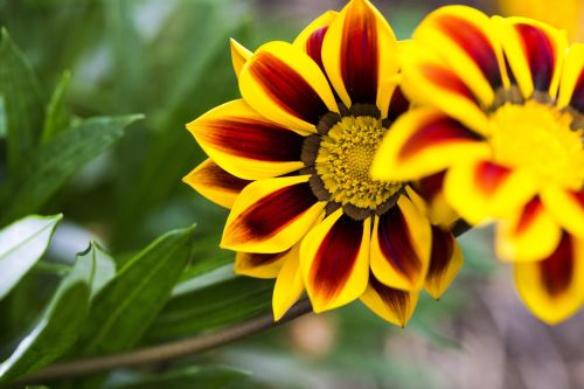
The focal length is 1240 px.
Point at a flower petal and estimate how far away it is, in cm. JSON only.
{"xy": [247, 141], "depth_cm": 27.5}
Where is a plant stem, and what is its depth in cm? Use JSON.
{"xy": [165, 348], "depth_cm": 30.7}
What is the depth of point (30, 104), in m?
0.356
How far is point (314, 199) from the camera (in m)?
0.279
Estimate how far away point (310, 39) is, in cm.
27.7
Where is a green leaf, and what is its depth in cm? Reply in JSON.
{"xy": [136, 294], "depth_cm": 32.2}
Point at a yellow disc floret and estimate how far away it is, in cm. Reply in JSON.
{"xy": [353, 162], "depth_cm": 27.7}
